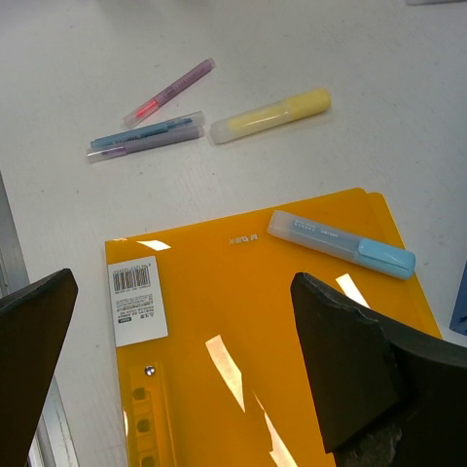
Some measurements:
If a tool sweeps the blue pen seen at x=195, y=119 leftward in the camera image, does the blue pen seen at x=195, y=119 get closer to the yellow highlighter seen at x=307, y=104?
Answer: No.
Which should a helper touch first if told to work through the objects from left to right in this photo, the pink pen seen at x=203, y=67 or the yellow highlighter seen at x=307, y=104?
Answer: The pink pen.
